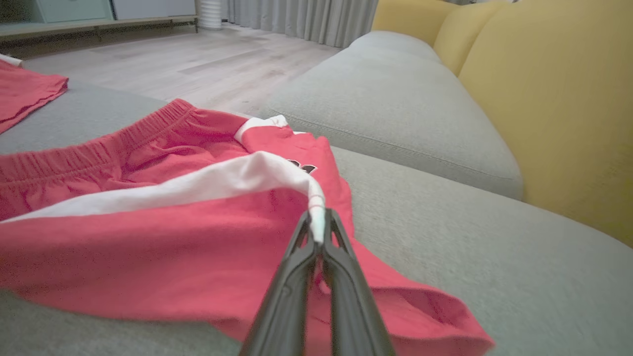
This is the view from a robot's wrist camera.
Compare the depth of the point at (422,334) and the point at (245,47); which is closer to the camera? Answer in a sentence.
It's the point at (422,334).
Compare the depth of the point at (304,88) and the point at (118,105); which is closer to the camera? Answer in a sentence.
It's the point at (118,105).
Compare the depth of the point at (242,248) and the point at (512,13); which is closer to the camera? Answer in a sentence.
It's the point at (242,248).
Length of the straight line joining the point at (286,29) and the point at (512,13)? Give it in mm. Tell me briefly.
About 2938 mm apart.
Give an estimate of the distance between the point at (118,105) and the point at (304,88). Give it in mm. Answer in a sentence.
The distance is about 340 mm.
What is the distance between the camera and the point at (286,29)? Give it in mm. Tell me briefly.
3119 mm or so.
